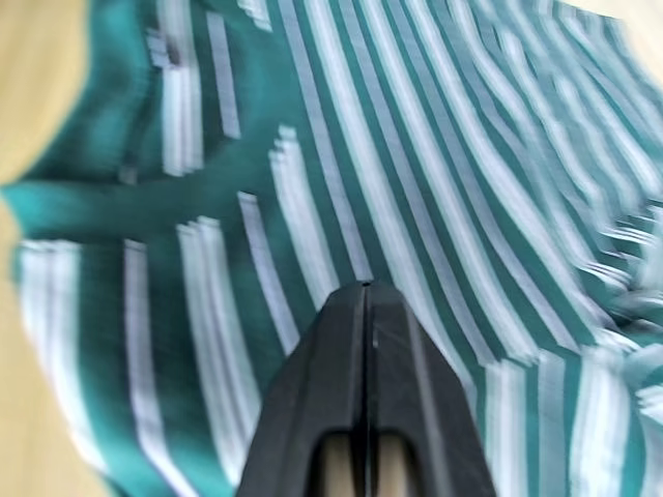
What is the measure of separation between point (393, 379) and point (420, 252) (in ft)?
0.296

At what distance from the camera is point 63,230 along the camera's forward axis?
111mm

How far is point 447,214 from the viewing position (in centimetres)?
15.3

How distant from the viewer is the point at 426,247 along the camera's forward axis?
14.2 cm

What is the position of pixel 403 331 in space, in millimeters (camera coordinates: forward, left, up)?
(65, -14, -14)

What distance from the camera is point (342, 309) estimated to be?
7.2 cm

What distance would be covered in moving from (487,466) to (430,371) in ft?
0.055

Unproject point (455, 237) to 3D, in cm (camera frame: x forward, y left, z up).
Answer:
(14.8, -5.6, 1.4)

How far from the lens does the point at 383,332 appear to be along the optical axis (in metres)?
0.065

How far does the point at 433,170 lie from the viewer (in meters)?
0.163

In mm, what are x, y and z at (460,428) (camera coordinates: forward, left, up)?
(55, -21, -28)

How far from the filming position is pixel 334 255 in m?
0.126

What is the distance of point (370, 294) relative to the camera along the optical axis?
0.254 feet

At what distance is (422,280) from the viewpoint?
13.4cm
